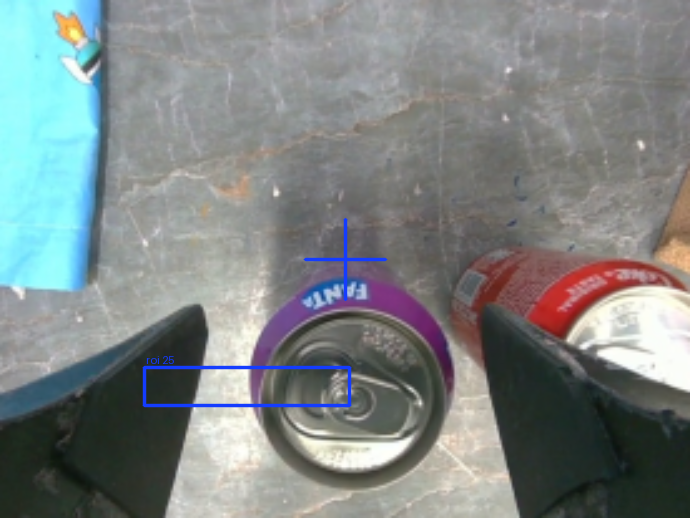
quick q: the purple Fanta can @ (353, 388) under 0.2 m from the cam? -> yes
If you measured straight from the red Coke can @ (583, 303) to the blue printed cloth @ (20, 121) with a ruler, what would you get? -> That's roughly 0.258 m.
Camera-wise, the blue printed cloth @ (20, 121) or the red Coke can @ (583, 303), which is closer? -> It's the red Coke can.
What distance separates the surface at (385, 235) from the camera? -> Its depth is about 0.244 m.
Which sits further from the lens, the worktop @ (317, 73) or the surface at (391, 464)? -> The worktop @ (317, 73), it's more distant.
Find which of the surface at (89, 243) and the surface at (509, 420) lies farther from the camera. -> The surface at (89, 243) lies farther out.
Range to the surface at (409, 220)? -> Maybe 0.244 m.
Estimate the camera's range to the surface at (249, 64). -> Roughly 0.236 m.
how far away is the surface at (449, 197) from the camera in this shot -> 0.243 m.
